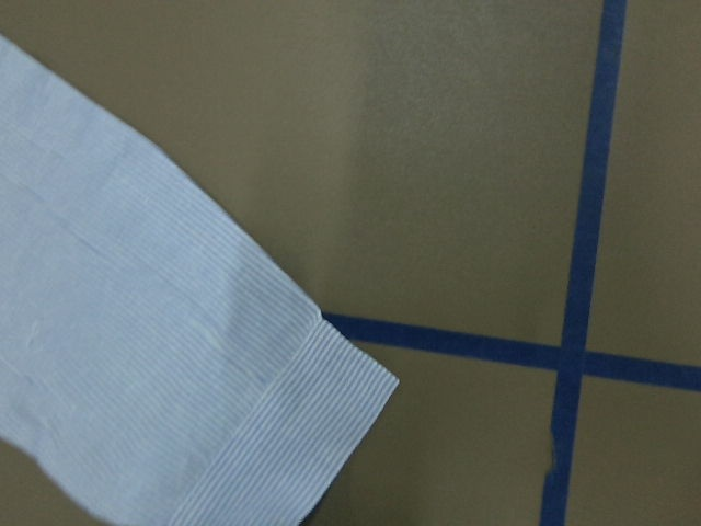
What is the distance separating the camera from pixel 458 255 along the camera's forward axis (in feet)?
0.71

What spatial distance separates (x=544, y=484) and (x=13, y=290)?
24.6 cm

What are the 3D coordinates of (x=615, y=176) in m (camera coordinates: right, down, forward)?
(0.112, -0.036, 0.215)

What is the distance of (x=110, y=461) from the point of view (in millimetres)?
217

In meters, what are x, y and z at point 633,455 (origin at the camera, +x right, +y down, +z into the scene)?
(0.114, 0.079, 0.205)

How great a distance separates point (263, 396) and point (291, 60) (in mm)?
150

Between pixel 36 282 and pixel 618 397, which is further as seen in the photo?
pixel 36 282

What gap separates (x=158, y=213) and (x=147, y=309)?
4.3cm

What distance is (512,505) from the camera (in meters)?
0.21

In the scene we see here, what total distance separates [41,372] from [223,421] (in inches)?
3.40

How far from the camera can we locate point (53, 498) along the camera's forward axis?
0.730 ft

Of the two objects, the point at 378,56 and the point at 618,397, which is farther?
the point at 378,56

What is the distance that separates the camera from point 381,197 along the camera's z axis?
0.22 m

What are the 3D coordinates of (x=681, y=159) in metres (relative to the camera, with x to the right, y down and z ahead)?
(0.140, -0.043, 0.214)

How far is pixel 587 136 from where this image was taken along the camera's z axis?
0.22 metres

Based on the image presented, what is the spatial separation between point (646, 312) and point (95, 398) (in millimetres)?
238

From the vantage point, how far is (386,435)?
21.3 centimetres

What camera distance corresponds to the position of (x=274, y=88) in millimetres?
230

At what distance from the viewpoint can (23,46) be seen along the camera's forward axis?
24.2cm

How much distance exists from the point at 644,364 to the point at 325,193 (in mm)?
151
